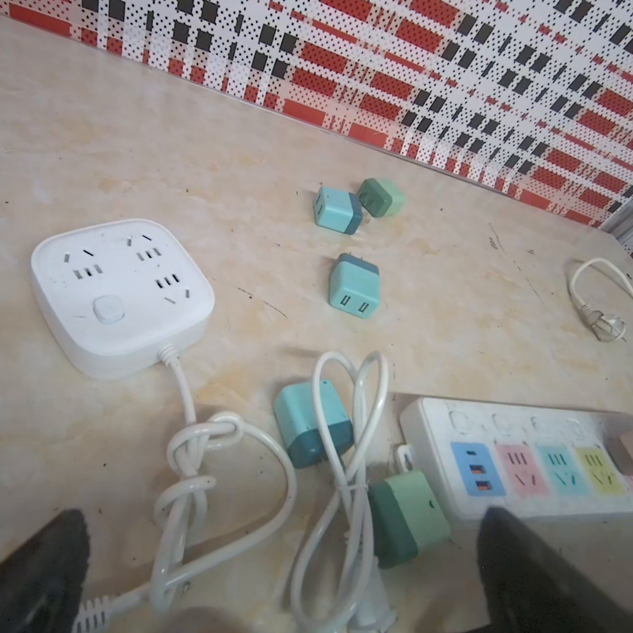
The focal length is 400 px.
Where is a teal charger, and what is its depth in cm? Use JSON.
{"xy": [295, 417], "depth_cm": 25.3}
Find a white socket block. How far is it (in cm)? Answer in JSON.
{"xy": [125, 296], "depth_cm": 25.3}
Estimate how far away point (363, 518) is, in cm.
21.8
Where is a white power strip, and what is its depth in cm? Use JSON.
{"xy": [525, 459], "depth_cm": 29.4}
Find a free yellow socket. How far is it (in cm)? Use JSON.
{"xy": [608, 483], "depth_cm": 31.1}
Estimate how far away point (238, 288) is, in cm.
33.5
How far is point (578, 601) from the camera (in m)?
0.066
